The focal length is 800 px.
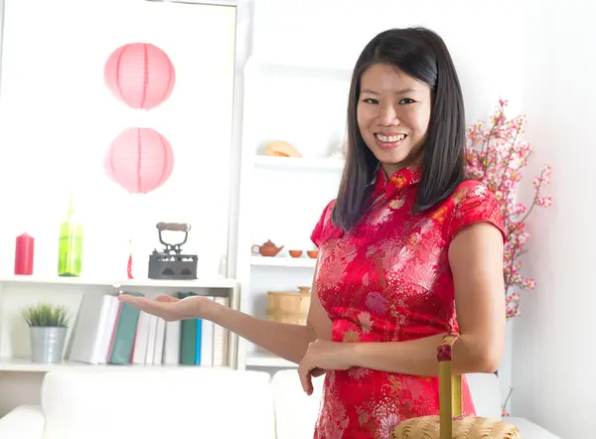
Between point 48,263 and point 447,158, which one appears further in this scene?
point 48,263

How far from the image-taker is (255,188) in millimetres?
3678

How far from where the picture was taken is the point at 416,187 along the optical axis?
1.21 m

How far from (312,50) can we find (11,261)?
1.67 m

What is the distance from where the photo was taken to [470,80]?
12.6 feet

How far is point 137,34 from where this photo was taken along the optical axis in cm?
376

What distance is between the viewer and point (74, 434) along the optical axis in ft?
8.63

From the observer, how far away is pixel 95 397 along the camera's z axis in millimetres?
2678

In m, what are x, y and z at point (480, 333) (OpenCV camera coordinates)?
(0.24, 0.15, 1.04)

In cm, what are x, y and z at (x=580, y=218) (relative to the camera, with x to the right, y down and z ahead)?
(112, -1, 318)

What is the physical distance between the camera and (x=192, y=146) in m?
3.78

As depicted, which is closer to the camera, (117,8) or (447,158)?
(447,158)

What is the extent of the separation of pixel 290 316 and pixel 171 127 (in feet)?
3.54

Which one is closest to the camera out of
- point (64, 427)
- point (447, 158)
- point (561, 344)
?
point (447, 158)

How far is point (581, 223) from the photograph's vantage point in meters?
3.16

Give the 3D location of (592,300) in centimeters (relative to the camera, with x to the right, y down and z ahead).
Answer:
(112, 31, 305)

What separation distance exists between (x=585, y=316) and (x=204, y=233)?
5.62 feet

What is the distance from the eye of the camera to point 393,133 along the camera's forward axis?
119cm

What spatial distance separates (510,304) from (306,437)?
124 cm

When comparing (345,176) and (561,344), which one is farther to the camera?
(561,344)

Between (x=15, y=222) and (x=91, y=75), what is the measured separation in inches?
29.8

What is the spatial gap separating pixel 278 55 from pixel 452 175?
8.51ft

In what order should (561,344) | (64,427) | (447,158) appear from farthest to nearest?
1. (561,344)
2. (64,427)
3. (447,158)
